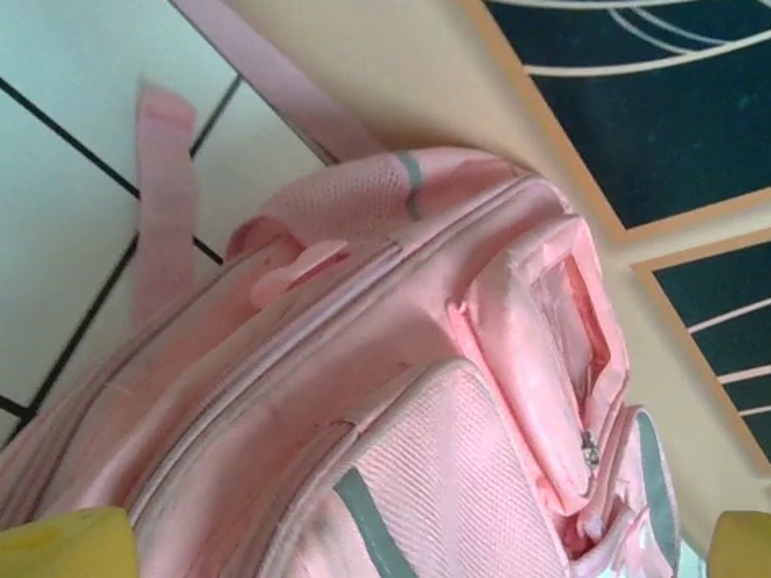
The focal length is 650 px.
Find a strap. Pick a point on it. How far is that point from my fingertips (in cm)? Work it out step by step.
Where the fingertips would meet: pixel (422, 542), depth ~ 9.4 cm
Strap: pixel (162, 172), depth ~ 28.1 cm
Ahead = object depth - fingertip depth = 28.1 - 9.4 = 18.7 cm
Right of the fingertips ~ -11.0 cm
Down from the fingertips ~ -9.3 cm
Total distance = sqrt(ahead**2 + right**2 + down**2) = sqrt(18.7**2 + (-11.0)**2 + (-9.3)**2) = 23.6 cm
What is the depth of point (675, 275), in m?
0.439
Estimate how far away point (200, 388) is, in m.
0.176
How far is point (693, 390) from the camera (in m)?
0.533
